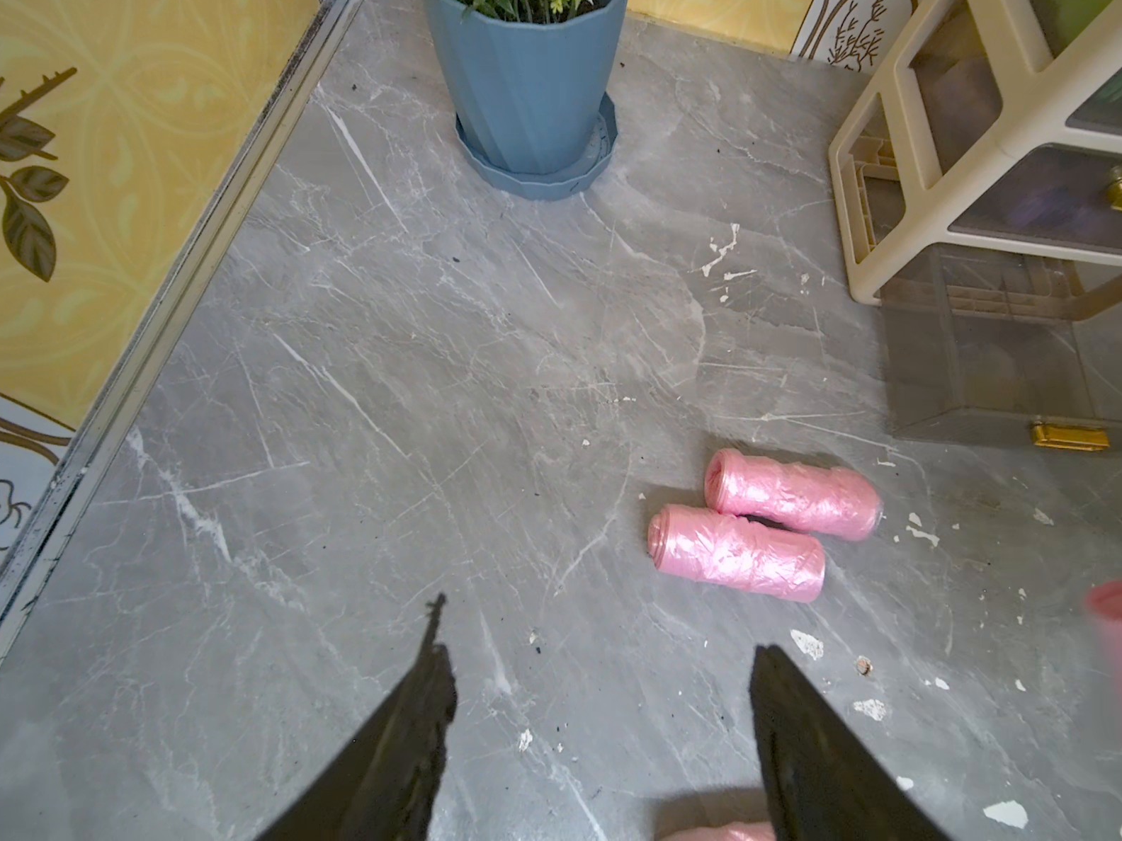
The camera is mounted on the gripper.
Question: If you rotated this photo by 180 degrees, would the potted plant be the lower of the two, compared with the pink roll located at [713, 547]?
(A) no
(B) yes
Answer: B

Question: Once the image is turned upside down by a half-turn rotation, is the pink roll on the right or left of the potted plant?
(A) left
(B) right
Answer: A

Question: Trading the positions of the pink roll and the potted plant, which of them, the pink roll or the potted plant, moves to the left?
(A) the potted plant
(B) the pink roll
Answer: B

